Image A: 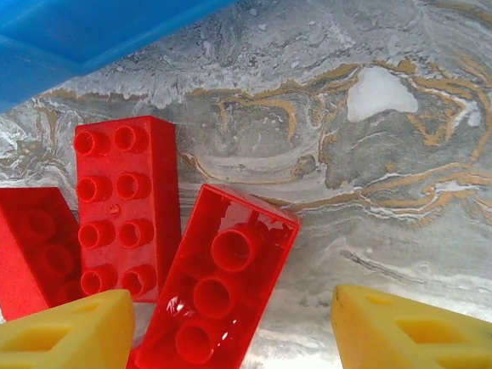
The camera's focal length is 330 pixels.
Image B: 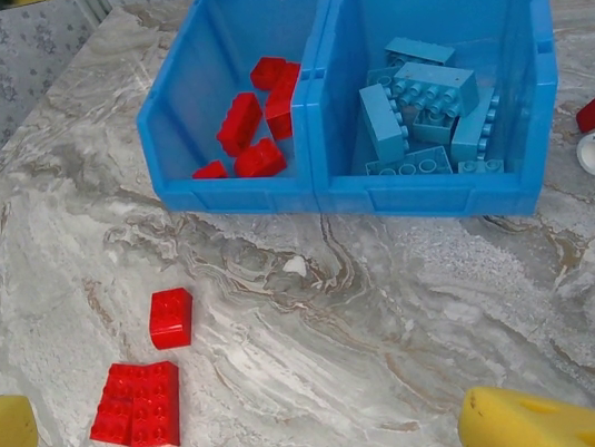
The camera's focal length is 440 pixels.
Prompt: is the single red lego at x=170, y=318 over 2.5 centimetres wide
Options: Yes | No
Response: Yes

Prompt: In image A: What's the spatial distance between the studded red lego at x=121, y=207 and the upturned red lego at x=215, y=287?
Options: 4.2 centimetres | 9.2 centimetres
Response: 4.2 centimetres

